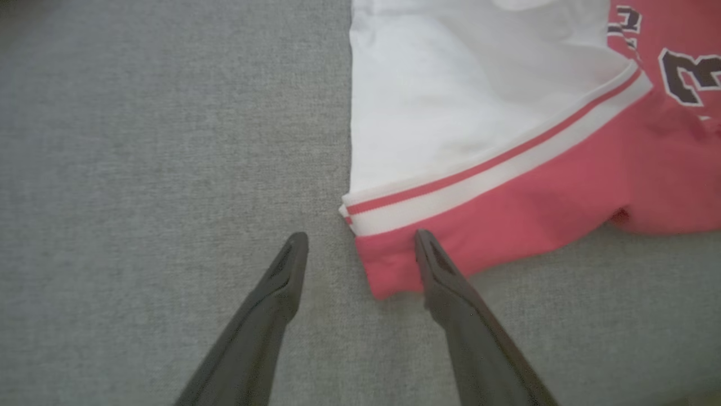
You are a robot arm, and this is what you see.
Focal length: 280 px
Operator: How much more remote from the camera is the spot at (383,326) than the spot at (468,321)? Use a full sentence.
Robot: In this image, the spot at (383,326) is behind the spot at (468,321) by roughly 4.7 centimetres.
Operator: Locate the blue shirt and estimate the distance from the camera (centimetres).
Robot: I don't see a blue shirt.
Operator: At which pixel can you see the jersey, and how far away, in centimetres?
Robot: (507,225), 12.1 centimetres
